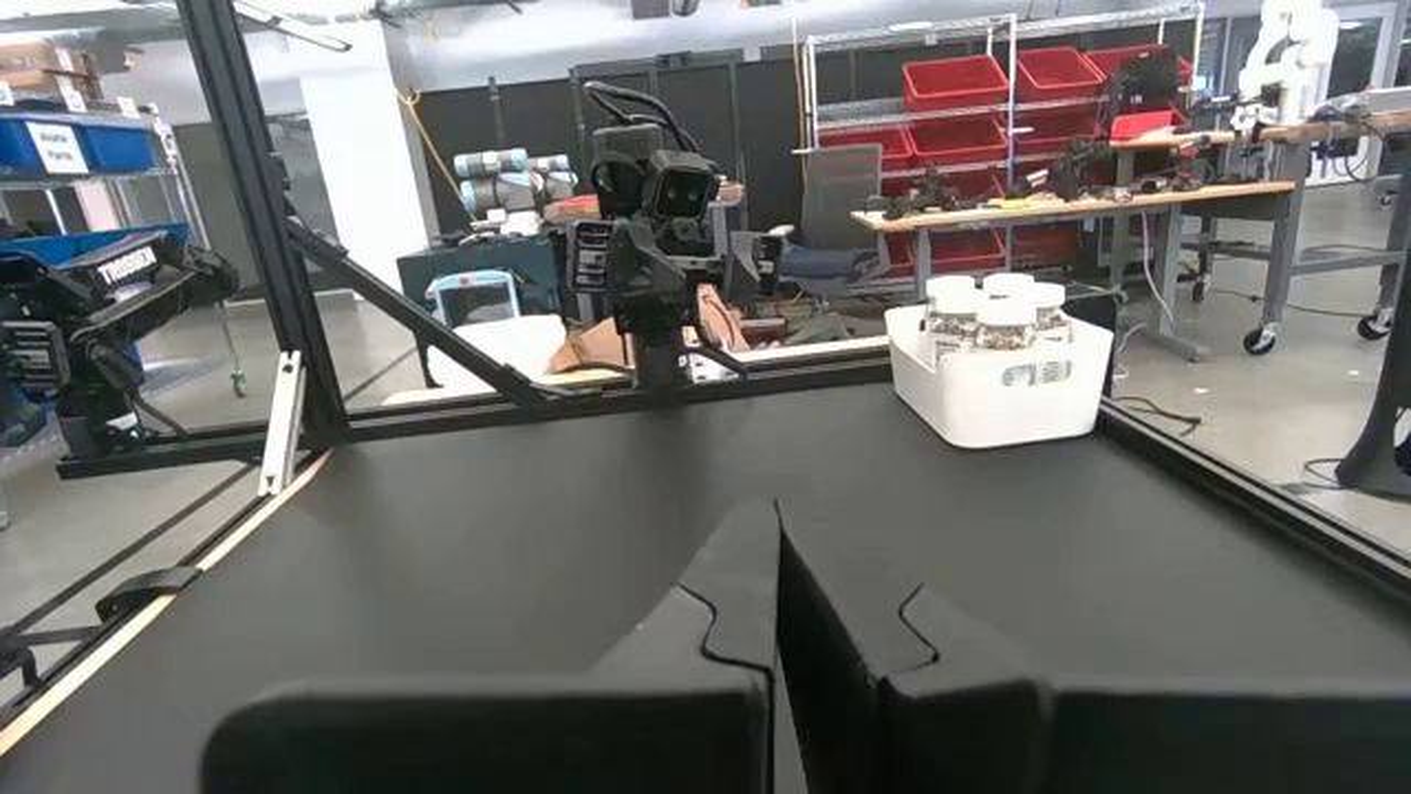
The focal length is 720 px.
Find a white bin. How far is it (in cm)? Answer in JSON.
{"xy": [1002, 398], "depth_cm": 56.3}
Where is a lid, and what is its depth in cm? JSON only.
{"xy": [1010, 309], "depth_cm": 57.0}
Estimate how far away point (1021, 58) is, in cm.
391.7
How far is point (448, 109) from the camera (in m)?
4.249
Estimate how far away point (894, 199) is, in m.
3.707
